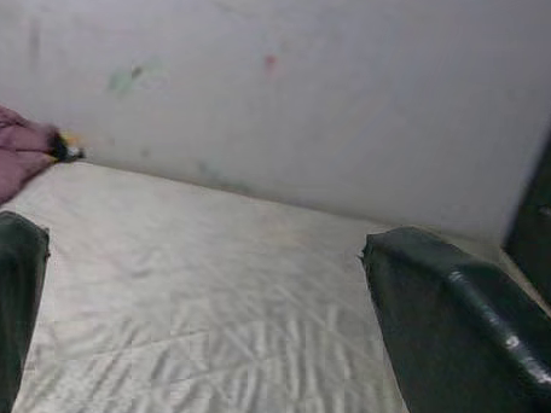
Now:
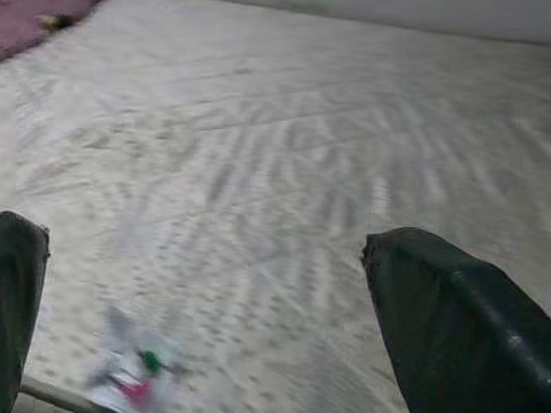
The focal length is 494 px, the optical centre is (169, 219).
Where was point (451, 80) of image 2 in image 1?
[347, 282]
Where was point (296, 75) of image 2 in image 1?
[194, 277]
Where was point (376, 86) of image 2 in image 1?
[270, 292]
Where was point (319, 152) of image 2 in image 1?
[182, 389]
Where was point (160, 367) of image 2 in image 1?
out of view
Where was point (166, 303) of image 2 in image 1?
out of view
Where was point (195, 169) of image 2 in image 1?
out of view
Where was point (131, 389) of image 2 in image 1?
out of view
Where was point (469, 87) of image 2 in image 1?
[362, 293]
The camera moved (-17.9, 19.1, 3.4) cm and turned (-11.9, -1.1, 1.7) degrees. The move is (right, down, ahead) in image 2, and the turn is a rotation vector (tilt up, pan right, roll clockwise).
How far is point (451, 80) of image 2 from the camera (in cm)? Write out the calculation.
In image 1: (347, 282)
Lens distortion: small
With the camera's turn undone = (347, 282) rotated by (11.9, 1.1, -1.7) degrees = (357, 174)
Parallax in x = 357 - 451 = -94 px
Pixels from centre = 357 - 169 = 188 px
Depth = (focal length × move right - pixels from centre × move ahead) / parallax = (494 × (-17.9) - 188 × 3.4) / (-94) = (-8842.6 - 639.2) / (-94) = -9481.8 / (-94) = 100.9 cm
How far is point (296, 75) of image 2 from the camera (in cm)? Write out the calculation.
In image 1: (194, 277)
Lens distortion: small
With the camera's turn undone = (194, 277) rotated by (11.9, 1.1, -1.7) degrees = (204, 173)
Parallax in y = 173 - 75 = 98 px
Pixels from centre = 173 - 219 = -46 px
Depth = (focal length × move down - pixels from centre × move ahead) / parallax = (494 × 19.1 - (-46) × 3.4) / 98 = (9435.4 - (-156.4)) / 98 = 9591.8 / 98 = 97.9 cm
